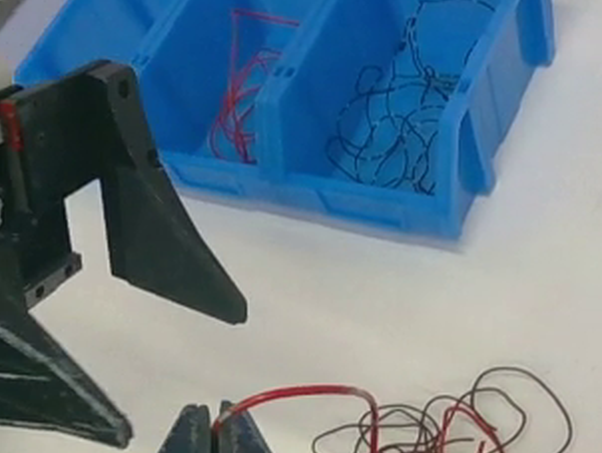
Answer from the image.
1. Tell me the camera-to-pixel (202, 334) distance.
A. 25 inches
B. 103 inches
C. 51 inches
A.
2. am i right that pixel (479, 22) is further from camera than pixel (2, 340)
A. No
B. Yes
B.
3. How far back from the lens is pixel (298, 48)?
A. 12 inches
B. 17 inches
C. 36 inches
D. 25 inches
D.
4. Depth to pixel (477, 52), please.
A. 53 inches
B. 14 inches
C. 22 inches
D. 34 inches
C.
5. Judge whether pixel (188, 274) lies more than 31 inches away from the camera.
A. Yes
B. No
B.
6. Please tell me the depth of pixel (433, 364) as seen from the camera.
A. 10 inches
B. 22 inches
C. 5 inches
B.
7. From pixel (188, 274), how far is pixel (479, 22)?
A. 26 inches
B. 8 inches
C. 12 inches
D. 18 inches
D.
